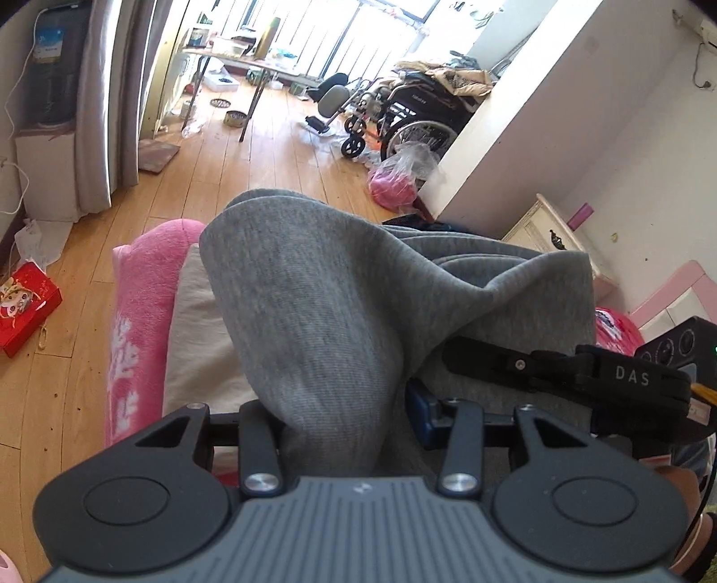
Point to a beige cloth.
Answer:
[197,341]

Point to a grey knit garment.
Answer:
[314, 292]

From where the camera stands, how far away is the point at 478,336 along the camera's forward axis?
142 millimetres

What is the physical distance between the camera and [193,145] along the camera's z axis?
1.32m

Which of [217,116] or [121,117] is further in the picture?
[217,116]

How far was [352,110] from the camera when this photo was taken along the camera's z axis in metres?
1.82

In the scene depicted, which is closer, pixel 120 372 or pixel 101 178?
pixel 120 372

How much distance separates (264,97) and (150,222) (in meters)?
1.63

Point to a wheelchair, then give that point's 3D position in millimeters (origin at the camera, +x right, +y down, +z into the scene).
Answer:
(412, 112), at (299, -1115, 1681)

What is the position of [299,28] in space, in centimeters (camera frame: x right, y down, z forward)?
(-49.2, -220.0, 193.6)

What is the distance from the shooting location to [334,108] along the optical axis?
1.70 m

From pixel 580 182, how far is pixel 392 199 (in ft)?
4.25

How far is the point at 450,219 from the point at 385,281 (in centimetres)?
176.4

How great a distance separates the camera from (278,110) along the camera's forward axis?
77.62 inches

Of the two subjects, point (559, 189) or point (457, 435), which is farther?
point (559, 189)

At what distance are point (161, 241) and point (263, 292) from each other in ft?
1.13

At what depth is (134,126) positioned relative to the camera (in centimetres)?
80.5

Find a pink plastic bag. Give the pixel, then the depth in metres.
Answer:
(395, 184), 1.659 metres

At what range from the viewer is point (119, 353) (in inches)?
11.12

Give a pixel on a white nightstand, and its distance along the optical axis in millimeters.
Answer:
[551,233], 1508 millimeters

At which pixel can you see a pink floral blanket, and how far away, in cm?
(144, 287), 32.4 cm

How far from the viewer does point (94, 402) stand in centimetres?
58.1

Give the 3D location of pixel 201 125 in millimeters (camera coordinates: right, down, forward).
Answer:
(-855, -969, 1456)
